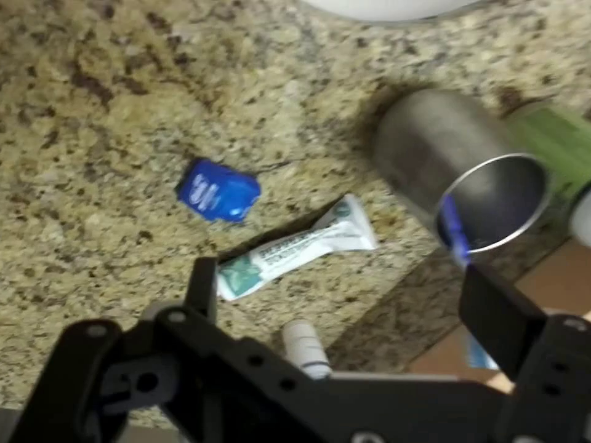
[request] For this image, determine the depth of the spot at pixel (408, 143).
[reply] 12.8 in
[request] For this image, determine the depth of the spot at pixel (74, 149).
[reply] 12.2 in
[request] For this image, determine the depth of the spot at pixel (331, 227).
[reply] 15.8 in
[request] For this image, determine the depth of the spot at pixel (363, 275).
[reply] 19.0 in
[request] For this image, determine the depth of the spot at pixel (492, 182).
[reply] 13.2 in
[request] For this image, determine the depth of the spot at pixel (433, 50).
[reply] 13.3 in
